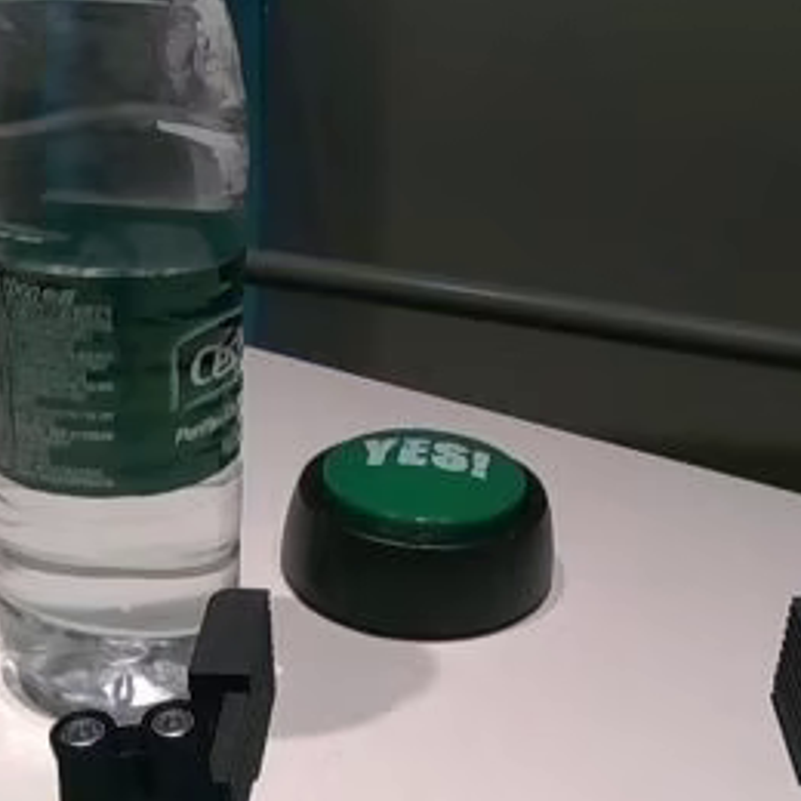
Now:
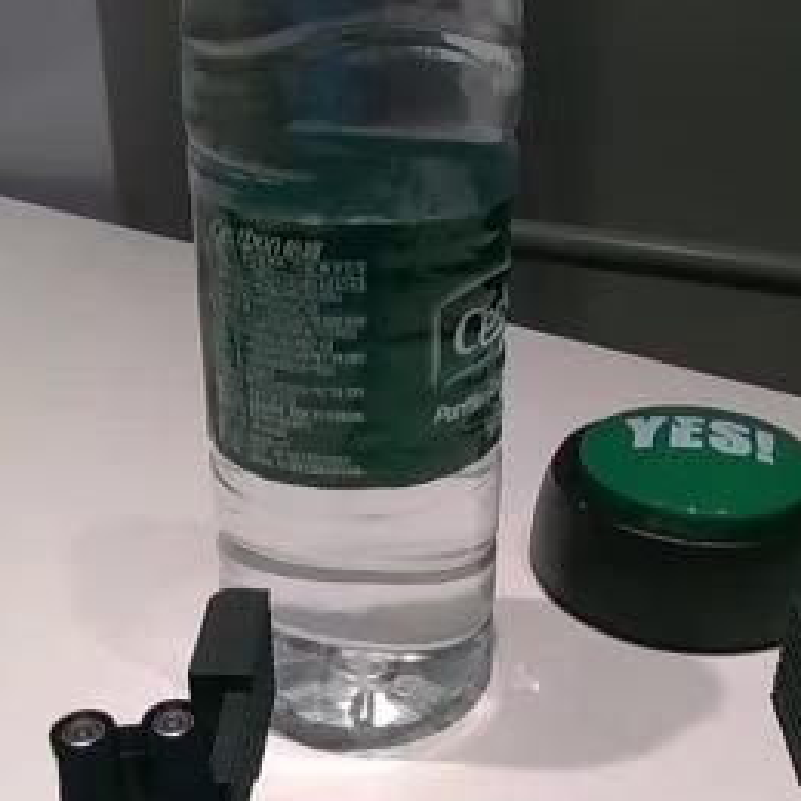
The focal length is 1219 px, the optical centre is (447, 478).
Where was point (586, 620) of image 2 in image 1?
[325, 614]
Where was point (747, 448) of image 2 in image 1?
[464, 465]
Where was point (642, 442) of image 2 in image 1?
[375, 460]
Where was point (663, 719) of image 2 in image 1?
[388, 695]
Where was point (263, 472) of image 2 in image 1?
[28, 484]
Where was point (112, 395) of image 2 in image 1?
out of view
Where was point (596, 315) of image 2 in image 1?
[382, 347]
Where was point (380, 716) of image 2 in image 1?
[137, 696]
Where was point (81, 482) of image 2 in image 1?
out of view
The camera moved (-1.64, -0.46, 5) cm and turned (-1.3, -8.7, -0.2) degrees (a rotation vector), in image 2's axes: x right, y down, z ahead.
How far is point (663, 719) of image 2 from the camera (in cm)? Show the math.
In image 1: (388, 695)
Lens distortion: small
Without the rotation = (388, 695) rotated by (1.3, 8.7, 0.2) degrees = (573, 667)
Parallax in x = 573 - 663 = -90 px
Pixels from centre = 573 - 447 = 126 px
Depth = (focal length · move right - pixels from centre · move ahead) / parallax = (1219 · (-1.64) - 126 · 5) / (-90) = (-1999.16 - 630) / (-90) = -2629.16 / (-90) = 29.2 cm
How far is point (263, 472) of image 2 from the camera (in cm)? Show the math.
In image 1: (28, 484)
Lens distortion: small
Without the rotation = (28, 484) rotated by (1.3, 8.7, 0.2) degrees = (226, 456)
Parallax in x = 226 - 263 = -37 px
Pixels from centre = 226 - 447 = -221 px
Depth = (focal length · move right - pixels from centre · move ahead) / parallax = (1219 · (-1.64) - (-221) · 5) / (-37) = (-1999.16 - (-1105)) / (-37) = -894.16 / (-37) = 24.2 cm
